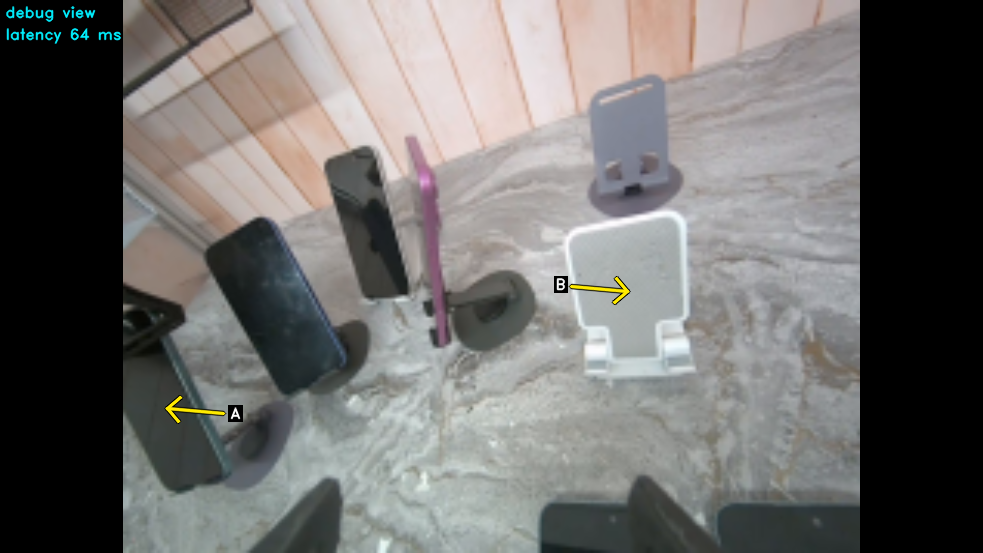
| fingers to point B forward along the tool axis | 13 centimetres |
